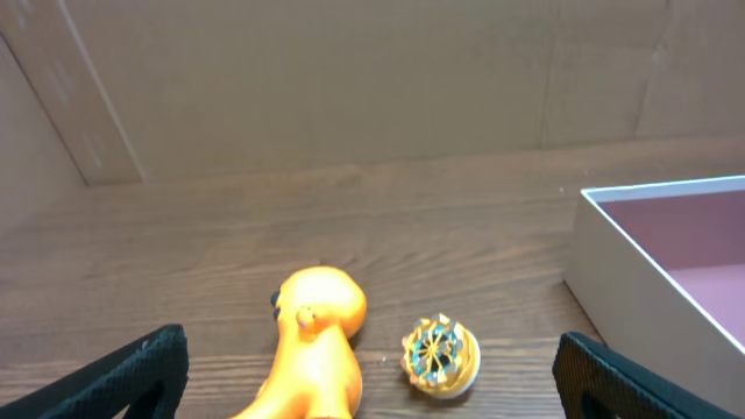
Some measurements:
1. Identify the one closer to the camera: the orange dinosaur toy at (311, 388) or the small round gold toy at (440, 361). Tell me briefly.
The nearer one is the orange dinosaur toy.
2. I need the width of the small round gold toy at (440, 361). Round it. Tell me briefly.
Roughly 5 cm.
